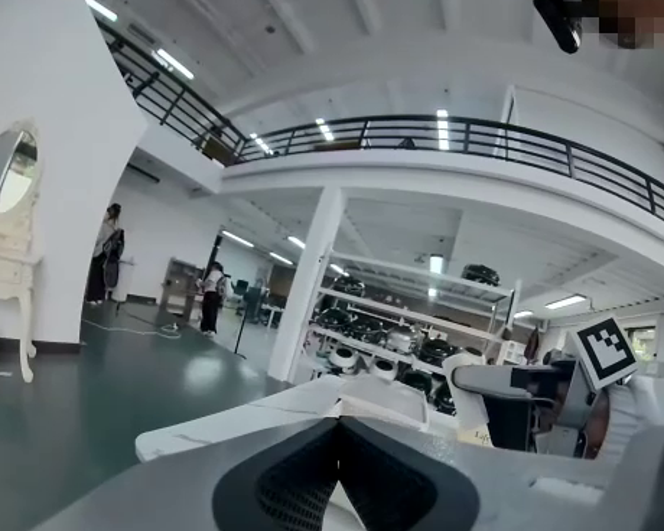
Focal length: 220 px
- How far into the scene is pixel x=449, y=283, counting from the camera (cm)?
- Roughly 213.7 centimeters from the viewpoint.
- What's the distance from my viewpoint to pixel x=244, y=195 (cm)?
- About 365.3 centimeters from the camera.
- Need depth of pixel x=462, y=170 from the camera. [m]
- Maybe 1.971 meters.
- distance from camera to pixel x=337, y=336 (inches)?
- About 86.2 inches from the camera.
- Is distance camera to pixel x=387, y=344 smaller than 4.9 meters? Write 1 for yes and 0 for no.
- 1
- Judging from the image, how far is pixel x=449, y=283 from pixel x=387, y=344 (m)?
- Close to 0.930 meters.
